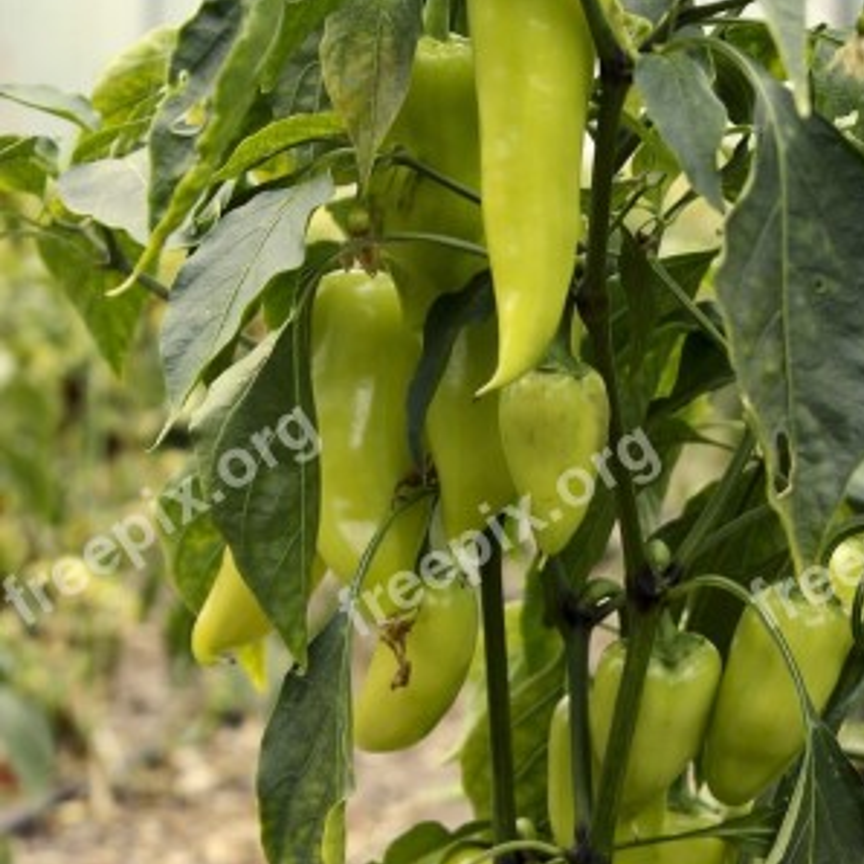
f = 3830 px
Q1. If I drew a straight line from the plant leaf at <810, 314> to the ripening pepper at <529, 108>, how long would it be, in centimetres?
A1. About 10.9 centimetres.

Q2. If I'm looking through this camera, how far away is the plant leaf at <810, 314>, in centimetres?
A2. About 110.4 centimetres.

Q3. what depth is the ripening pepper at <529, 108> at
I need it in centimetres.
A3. About 113.8 centimetres.

